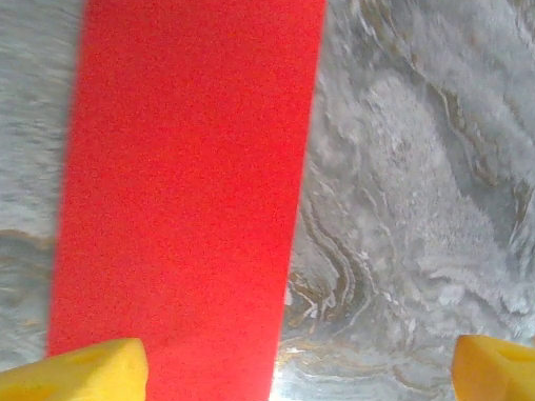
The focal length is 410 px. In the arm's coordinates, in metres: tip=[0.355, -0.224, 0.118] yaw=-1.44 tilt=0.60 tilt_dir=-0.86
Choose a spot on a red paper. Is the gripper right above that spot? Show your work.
Red paper: at (200, 43)
Where the gripper would land: (181, 257)
Gap right in the picture ≈ 0.010 m
Gap up in the picture ≈ 0.092 m
Picture right, in the arm's axes = (cos(yaw), sin(yaw)) = (cos(-1.44), sin(-1.44)) = (0.130, -0.991)
Picture up, in the arm's axes = (-sin(yaw), cos(yaw)) = (0.991, 0.130)
Move = gap right × picture right + gap up × picture up = 0.010 × (0.130, -0.991) + 0.092 × (0.991, 0.130) = (0.092, 0.002) m
New position = tip + move = (0.355, -0.224) + (0.092, 0.002) = (0.447, -0.222) m
Distance to move = √(0.092² + 0.002²) = 0.092 m
Lined up (within 0.02 m)? 0.092 ≥ 0.02, so no
